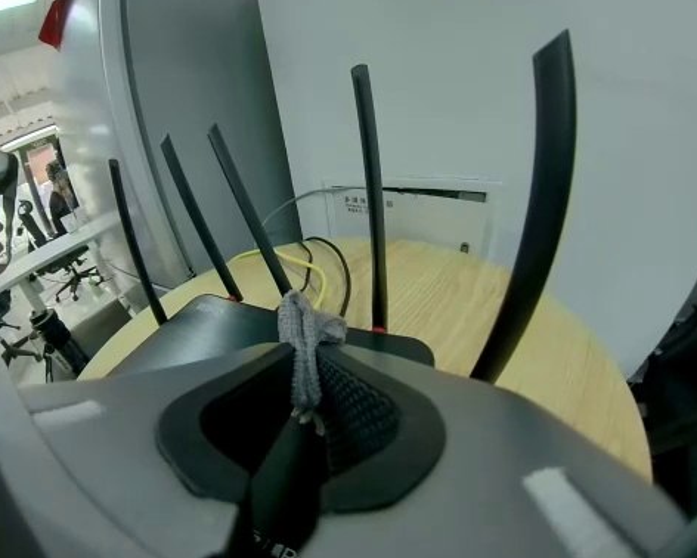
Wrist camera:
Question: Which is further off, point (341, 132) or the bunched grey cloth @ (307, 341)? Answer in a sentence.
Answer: My answer is point (341, 132).

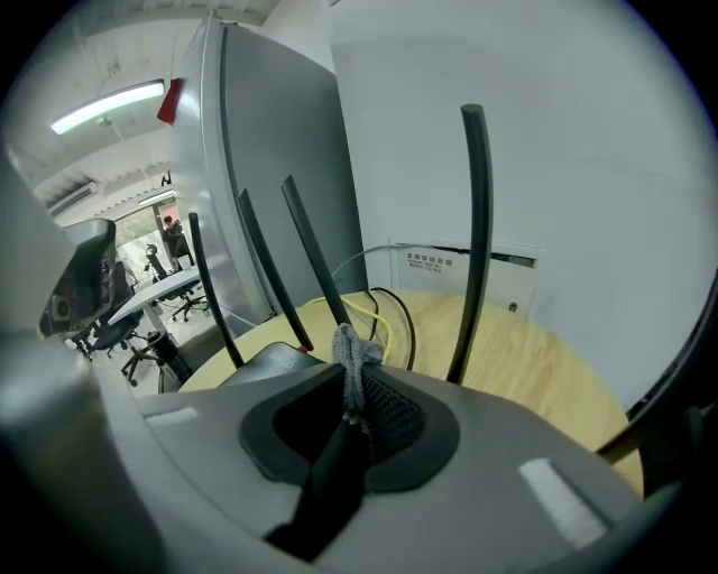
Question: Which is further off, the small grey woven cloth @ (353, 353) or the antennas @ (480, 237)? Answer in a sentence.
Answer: My answer is the small grey woven cloth.

